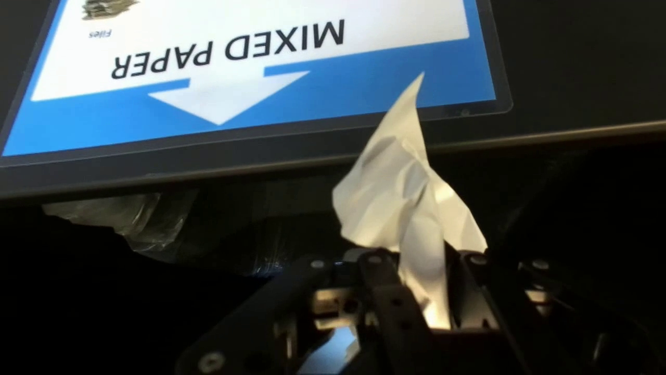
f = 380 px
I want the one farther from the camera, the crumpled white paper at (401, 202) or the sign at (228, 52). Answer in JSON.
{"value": "sign"}
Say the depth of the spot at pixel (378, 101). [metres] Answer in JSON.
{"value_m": 0.191}
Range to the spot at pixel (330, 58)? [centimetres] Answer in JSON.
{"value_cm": 20.6}
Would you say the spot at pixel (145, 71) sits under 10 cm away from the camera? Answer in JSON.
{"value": false}
